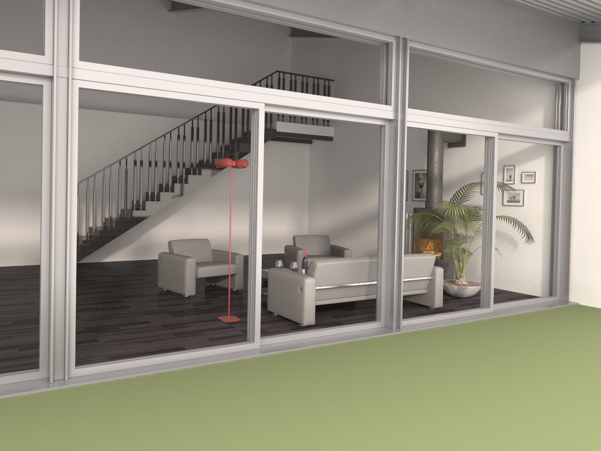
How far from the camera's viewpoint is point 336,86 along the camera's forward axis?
1197cm

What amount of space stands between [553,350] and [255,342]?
2.78 m

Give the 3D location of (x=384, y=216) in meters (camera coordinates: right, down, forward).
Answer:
(0.89, 0.12, 5.51)

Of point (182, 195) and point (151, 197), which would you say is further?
point (182, 195)

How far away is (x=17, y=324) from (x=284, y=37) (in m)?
10.2

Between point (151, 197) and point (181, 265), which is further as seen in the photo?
point (151, 197)

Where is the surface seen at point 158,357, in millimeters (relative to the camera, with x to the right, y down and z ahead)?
(-1143, 1225, 4194)

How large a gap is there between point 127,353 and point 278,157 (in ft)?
27.3

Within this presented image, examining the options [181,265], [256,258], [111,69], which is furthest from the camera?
[181,265]

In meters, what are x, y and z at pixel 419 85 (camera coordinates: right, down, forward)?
(2.22, -2.24, 9.70)

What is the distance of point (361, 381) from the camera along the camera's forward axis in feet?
13.0

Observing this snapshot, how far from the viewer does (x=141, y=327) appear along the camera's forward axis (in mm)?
5406

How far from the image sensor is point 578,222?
7.12m

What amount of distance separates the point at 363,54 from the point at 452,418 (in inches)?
357

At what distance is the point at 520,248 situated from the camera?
7879 mm

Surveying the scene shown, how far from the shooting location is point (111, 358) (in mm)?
4378

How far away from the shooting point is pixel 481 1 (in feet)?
19.8

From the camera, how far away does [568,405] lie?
11.7ft

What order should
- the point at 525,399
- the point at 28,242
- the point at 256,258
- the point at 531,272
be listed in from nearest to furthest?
the point at 525,399, the point at 256,258, the point at 531,272, the point at 28,242

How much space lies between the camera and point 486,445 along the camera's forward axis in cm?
297

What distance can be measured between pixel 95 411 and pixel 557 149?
6.59 m

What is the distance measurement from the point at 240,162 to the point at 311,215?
7184 millimetres

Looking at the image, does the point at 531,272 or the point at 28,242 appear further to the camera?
the point at 28,242
